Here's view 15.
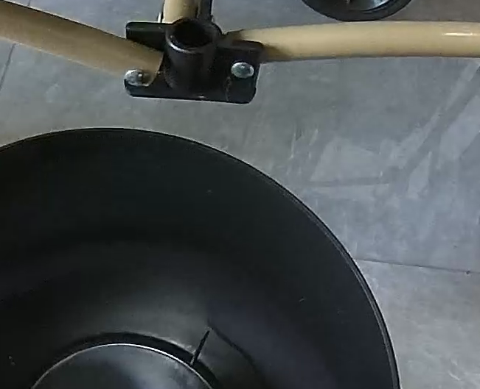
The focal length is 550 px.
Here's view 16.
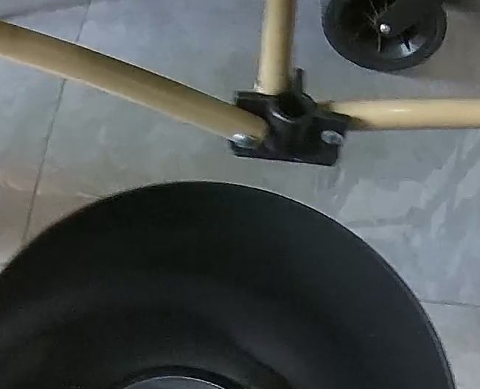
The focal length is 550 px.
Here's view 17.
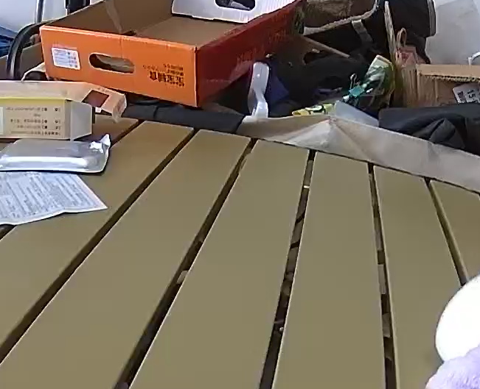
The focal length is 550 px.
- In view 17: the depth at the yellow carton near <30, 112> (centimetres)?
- 47.3 cm
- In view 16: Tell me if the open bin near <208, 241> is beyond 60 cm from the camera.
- no
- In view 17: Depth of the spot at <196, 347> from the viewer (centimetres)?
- 25.3 cm
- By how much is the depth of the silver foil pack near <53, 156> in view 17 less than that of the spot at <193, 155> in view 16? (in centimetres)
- 18.6 cm
